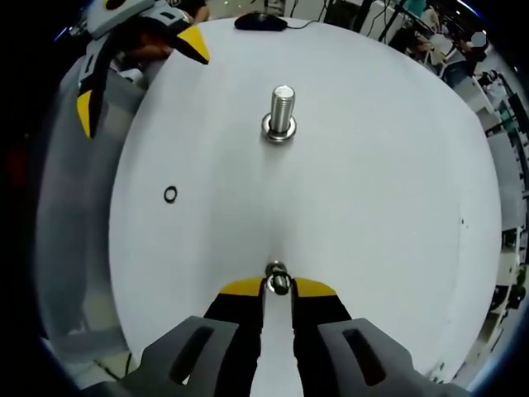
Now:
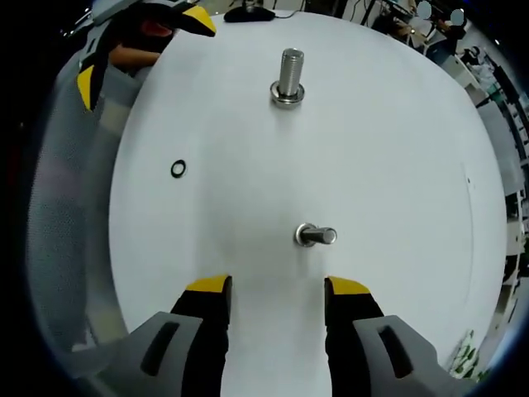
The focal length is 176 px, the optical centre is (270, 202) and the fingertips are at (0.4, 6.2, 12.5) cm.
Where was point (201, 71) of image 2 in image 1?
[200, 90]
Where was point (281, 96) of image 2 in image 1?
[272, 132]
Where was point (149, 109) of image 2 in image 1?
[149, 124]
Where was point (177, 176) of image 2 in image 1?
[169, 201]
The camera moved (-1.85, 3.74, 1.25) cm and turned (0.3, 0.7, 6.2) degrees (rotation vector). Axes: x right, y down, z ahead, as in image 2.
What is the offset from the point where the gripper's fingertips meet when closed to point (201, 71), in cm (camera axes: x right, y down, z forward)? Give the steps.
In image 1: (200, 90)
Lens distortion: too large to triangulate
Depth ≈ 17.9 cm
Right of the camera ≈ -9.5 cm
Down from the camera ≈ -18.1 cm
From the fingertips = (right, down, depth) − fingertips = (-9.5, -18.1, 17.9) − (0.4, 6.2, 12.5) = (-9.9, -24.3, 5.4) cm
Between the fingers? no
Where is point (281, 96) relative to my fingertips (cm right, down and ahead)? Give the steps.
In image 1: (272, 132)
Lens distortion: too large to triangulate
Depth ≈ 15.3 cm
Right of the camera ≈ 1.1 cm
Down from the camera ≈ -10.6 cm
From the fingertips = (right, down, depth) − fingertips = (1.1, -10.6, 15.3) − (0.4, 6.2, 12.5) = (0.7, -16.8, 2.8) cm
Between the fingers? no
